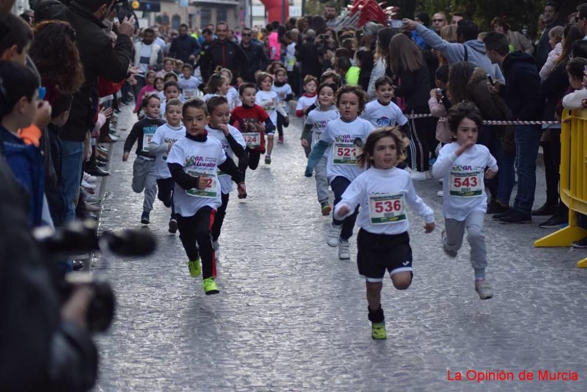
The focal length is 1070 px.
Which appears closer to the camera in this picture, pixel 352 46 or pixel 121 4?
pixel 121 4

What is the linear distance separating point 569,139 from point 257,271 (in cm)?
311

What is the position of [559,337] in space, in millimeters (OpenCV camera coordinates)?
(1563, 834, 6281)

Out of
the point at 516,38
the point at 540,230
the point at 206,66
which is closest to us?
the point at 540,230

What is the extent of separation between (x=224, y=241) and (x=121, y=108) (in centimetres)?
1742

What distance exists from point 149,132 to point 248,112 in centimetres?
173

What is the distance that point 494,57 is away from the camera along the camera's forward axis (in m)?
11.8

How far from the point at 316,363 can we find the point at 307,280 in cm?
225

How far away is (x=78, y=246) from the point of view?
7.26 ft

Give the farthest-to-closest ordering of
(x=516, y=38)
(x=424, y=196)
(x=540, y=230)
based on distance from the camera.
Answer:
(x=516, y=38) > (x=424, y=196) > (x=540, y=230)

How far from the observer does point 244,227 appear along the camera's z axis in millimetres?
10531

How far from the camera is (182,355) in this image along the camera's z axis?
596cm

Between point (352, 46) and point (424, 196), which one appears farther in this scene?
point (352, 46)

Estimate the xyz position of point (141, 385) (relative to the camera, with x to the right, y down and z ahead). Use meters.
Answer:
(-0.76, 0.95, 5.37)

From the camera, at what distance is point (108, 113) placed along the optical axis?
34.9 feet

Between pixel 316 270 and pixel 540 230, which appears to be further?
pixel 540 230

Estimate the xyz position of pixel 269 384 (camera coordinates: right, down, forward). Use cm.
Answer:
(-12, 96, 541)

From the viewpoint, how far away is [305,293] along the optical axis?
7.58 meters

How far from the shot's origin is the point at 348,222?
29.1ft

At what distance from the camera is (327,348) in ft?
20.0

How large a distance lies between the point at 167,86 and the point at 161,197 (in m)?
3.33

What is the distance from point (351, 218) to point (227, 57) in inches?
510

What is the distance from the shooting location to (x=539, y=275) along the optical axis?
26.7 feet
